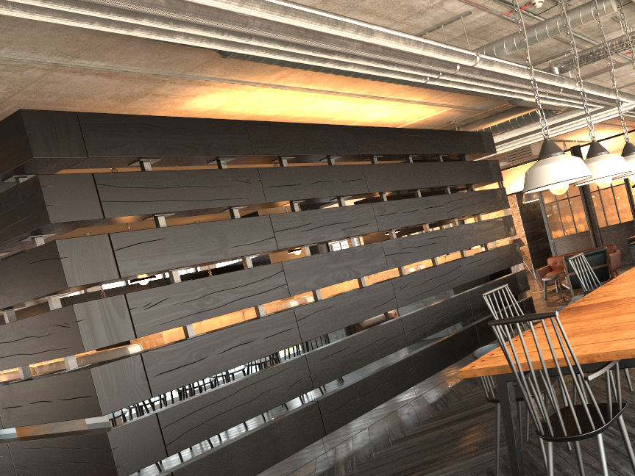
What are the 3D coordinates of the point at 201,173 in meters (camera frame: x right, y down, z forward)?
(-0.78, -0.46, 4.98)

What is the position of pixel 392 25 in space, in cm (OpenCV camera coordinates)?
(54, -160, 469)

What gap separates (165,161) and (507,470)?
3.22 m

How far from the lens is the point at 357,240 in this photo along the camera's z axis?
17639 mm

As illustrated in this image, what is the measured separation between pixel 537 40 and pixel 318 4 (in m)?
1.76

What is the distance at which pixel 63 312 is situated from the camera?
4310 mm

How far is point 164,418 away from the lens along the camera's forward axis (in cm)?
441

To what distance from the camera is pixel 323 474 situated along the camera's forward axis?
4652mm

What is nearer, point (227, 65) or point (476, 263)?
point (227, 65)

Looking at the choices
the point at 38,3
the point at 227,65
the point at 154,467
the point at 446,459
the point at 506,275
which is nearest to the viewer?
the point at 38,3

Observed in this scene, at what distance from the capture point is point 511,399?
303 centimetres

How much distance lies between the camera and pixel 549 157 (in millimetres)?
2750

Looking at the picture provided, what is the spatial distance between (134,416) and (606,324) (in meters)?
2.96

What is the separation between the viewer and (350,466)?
4.63 m

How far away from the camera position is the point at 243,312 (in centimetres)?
611

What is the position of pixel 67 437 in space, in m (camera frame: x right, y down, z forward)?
(-1.44, 1.23, 4.51)

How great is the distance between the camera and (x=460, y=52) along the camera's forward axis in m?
4.43

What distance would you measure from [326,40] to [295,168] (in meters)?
1.92

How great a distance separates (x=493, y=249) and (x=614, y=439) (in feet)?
14.2

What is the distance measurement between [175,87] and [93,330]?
6.88 feet

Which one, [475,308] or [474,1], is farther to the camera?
[475,308]

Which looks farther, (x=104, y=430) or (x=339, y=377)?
(x=339, y=377)

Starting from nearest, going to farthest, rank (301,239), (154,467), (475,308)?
(154,467), (301,239), (475,308)
